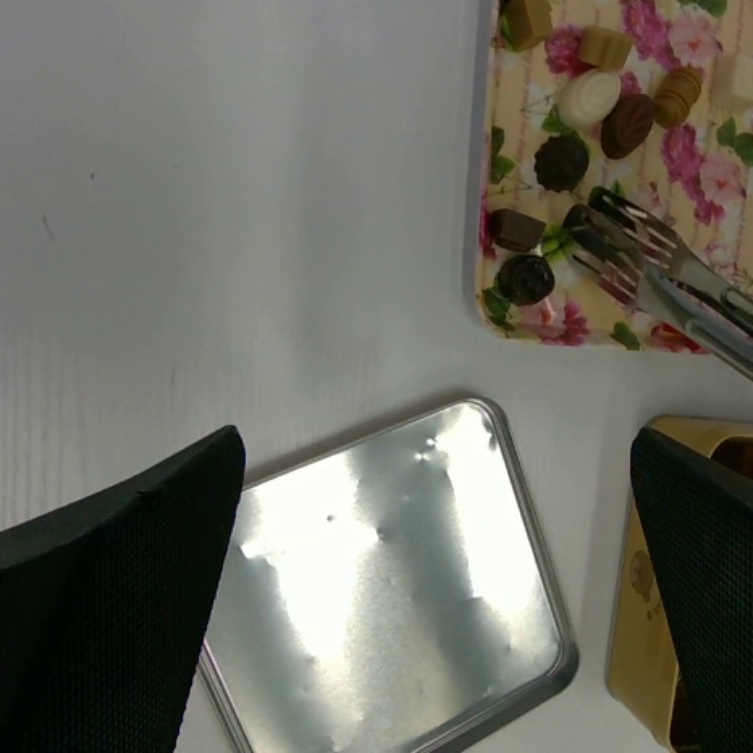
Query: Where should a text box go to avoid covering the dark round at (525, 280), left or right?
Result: left
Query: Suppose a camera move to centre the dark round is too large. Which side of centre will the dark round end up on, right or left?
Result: left
